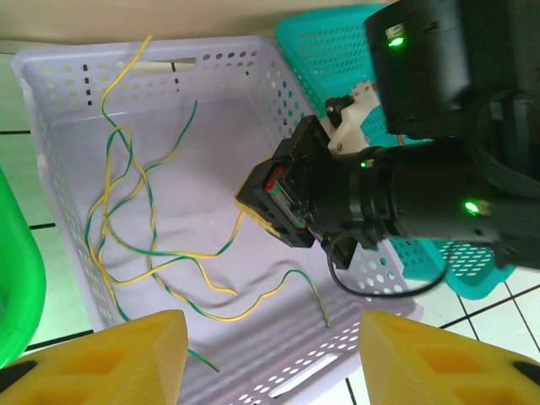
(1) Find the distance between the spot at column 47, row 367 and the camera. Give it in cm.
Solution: Estimated at 6.3 cm.
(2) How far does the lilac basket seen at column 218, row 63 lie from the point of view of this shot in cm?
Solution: 37.1 cm from the camera.
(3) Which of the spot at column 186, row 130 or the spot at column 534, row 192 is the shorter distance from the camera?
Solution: The spot at column 534, row 192.
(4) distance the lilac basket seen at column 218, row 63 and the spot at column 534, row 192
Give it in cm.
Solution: I'd say 32.8 cm.
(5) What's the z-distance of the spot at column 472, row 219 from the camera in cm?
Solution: Close to 15.1 cm.
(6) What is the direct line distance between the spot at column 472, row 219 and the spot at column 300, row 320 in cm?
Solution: My estimate is 23.0 cm.
